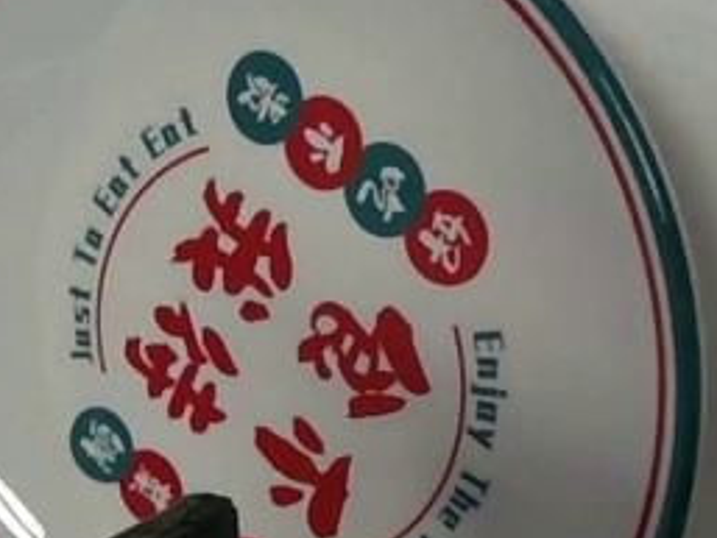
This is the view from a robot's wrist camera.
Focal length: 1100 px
Input: Judging by depth only, is the surface at [606, 146] nearer to the viewer than the surface at [347, 274]? Yes or no?
Output: yes
Input: Judging by depth only, is the surface at [403, 294] nearer to the viewer than the surface at [645, 413]? Yes or no?
Output: no
Input: How far is the surface at [369, 185] from me, looking through this camera in cm? Number only.
Output: 23.2
Input: distance from camera to the surface at [428, 143] in cm? Number only.
Output: 22.2
Input: Along the viewing direction, how far away is the surface at [604, 436] in cm? Number only.
Output: 20.6
Input: Could you work out the distance between the surface at [403, 294] and the surface at [369, 185] in cm? Number only.
Output: 2.3
